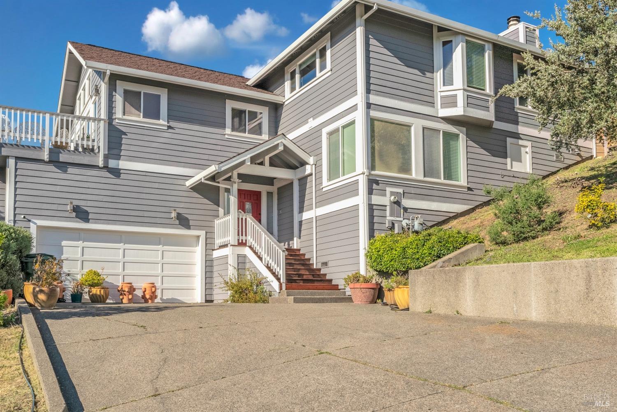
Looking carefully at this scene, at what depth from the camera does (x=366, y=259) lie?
45.5 ft

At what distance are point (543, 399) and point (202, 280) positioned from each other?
13464 mm

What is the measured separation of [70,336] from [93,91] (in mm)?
11564

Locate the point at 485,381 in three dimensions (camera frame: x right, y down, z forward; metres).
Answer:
(1.53, 1.52, 5.16)

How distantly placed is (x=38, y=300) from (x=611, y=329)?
9.05m

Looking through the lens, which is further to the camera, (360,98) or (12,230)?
(360,98)

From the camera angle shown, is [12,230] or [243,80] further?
[243,80]

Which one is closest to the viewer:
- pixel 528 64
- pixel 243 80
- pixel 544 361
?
pixel 544 361

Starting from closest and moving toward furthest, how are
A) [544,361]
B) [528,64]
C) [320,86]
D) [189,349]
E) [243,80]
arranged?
[544,361] → [189,349] → [528,64] → [320,86] → [243,80]

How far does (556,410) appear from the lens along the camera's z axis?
4316mm

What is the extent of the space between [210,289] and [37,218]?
16.4ft

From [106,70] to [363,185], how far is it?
7.70 metres

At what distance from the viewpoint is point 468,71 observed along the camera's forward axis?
53.0ft

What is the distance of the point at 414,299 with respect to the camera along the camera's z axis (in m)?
10.7

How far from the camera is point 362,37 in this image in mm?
14797

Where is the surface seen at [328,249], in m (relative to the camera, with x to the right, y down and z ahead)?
(0.52, 1.11, 15.30)

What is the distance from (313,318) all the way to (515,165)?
34.4ft

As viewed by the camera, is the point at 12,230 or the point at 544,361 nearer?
the point at 544,361

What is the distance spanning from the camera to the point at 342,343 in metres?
7.13

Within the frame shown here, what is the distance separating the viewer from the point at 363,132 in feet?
47.4

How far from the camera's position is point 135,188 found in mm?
16547

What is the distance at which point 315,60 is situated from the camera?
671 inches

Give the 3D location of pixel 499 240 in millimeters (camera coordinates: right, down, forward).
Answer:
(3962, 719, 12320)
